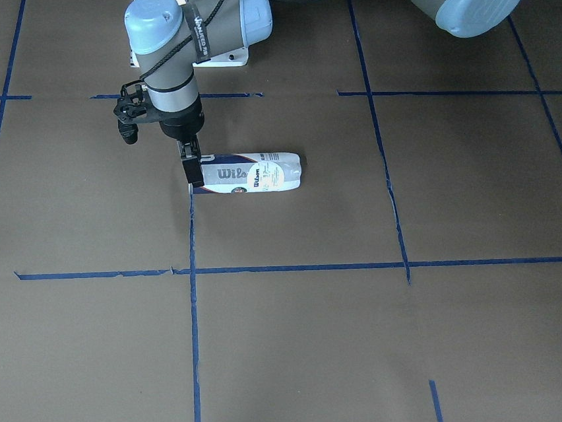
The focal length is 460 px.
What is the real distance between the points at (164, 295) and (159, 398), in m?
0.170
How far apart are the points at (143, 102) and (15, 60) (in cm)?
48.1
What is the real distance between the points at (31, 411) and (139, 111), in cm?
50.6
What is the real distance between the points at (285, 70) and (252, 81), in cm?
8.4
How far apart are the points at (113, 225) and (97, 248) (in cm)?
5.3
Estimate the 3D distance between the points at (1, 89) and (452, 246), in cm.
97.8
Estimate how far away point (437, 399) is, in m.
0.758
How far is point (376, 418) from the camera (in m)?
0.749
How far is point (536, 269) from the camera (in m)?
0.865
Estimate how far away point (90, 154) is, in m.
0.924
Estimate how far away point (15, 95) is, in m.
0.970
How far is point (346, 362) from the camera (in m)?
0.779
